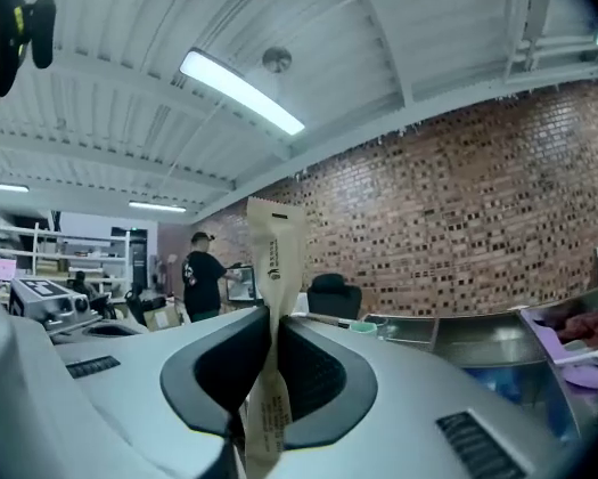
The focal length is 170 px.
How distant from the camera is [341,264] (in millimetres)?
3373

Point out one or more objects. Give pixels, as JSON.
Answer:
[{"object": "packet", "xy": [275, 257]}]

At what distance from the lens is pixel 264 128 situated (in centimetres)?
308.4

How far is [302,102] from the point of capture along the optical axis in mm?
2602

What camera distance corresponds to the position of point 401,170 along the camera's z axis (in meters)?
2.85

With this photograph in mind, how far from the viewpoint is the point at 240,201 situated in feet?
15.93

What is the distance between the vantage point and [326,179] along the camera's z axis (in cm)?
358.1

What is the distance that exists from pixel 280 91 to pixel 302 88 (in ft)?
1.22

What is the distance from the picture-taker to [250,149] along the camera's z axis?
360.4 cm

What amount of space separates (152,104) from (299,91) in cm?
250.8

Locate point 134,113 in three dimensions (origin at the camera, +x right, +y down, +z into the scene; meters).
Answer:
(-2.701, -2.146, 1.664)

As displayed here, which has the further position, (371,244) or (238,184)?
(238,184)

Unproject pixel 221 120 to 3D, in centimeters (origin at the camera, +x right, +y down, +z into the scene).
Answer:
(-128.0, -207.4, 238.5)

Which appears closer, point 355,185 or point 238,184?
point 355,185

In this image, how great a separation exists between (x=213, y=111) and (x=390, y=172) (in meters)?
3.26

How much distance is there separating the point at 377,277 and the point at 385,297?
14.54 inches

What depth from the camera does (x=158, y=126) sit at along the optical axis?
7.093 feet
